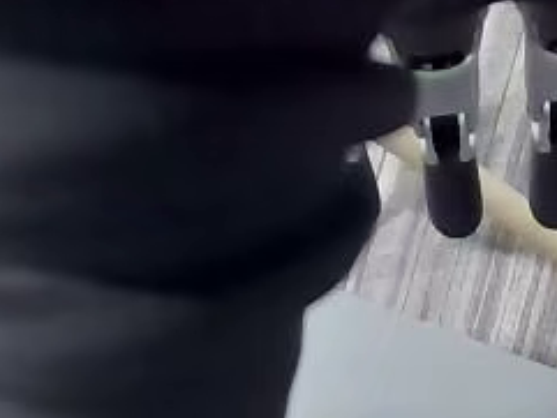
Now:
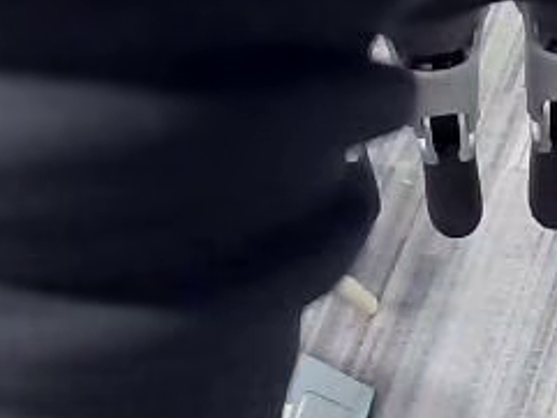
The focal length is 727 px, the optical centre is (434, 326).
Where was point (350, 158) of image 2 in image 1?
on the gripper
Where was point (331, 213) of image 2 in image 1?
on the gripper
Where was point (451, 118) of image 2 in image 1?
on the gripper
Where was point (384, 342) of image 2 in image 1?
out of view
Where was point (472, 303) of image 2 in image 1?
out of view
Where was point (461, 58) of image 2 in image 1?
on the gripper
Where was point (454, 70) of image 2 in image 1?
on the gripper
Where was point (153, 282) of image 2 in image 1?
on the gripper
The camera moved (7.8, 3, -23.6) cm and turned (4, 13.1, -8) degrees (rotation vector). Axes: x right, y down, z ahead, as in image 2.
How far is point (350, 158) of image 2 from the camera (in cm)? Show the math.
In image 1: it moves with the camera, so can't triangulate
Depth by eye ~ 6.5 cm
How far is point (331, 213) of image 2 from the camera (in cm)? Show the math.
In image 1: it moves with the camera, so can't triangulate
Depth by eye ~ 6.5 cm
